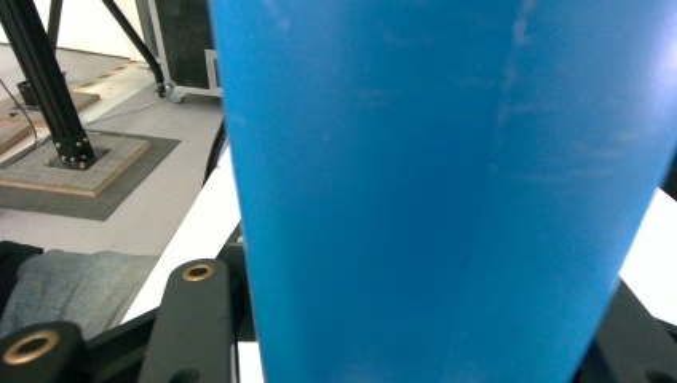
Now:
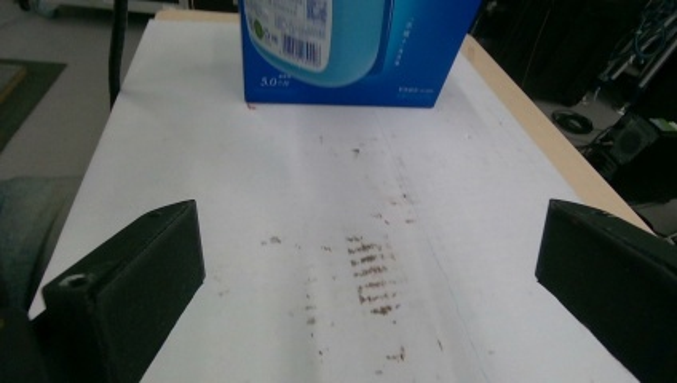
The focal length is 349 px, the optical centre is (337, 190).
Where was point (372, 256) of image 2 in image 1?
out of view
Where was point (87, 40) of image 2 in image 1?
[200, 121]
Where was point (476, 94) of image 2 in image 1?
hidden
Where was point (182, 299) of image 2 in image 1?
on the gripper
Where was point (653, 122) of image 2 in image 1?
out of view
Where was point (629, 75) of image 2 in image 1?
out of view
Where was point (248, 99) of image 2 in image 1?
hidden
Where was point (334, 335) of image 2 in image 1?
out of view
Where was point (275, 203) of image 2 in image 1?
hidden
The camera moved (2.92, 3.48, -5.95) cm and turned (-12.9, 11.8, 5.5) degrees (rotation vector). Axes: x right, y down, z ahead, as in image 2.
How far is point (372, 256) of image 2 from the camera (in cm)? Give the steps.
Match in image 1: out of view, so can't triangulate
Depth by eye ≈ 29.5 cm
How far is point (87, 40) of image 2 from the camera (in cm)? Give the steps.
Match in image 1: (200, 121)
Lens distortion: small
With the camera's turn undone = (200, 121) rotated by (12.9, -11.8, -5.5) degrees = (81, 40)
Parallax in x = 81 - 87 = -6 px, too small to triangulate
Depth by eye ≈ 174.7 cm
